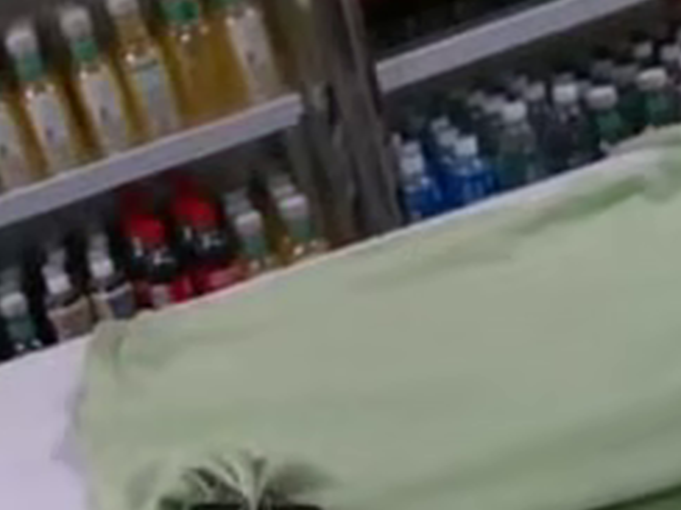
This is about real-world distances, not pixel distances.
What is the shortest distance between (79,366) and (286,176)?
0.984m

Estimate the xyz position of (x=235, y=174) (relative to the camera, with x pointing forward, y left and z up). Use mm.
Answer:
(1472, 172, 129)

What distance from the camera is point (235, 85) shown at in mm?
1265

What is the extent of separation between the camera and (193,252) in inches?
50.88

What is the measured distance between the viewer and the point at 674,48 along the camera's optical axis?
1491mm

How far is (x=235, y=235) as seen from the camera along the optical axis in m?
1.318

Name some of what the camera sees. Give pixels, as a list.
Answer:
- cloth [618,330]

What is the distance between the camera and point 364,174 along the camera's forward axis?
1230 mm

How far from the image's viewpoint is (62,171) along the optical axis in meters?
1.211

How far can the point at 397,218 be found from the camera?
126.4 centimetres

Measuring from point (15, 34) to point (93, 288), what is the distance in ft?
1.189

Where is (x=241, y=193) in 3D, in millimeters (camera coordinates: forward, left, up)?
(1411, 157, 93)

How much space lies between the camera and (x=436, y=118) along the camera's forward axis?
151.4 cm
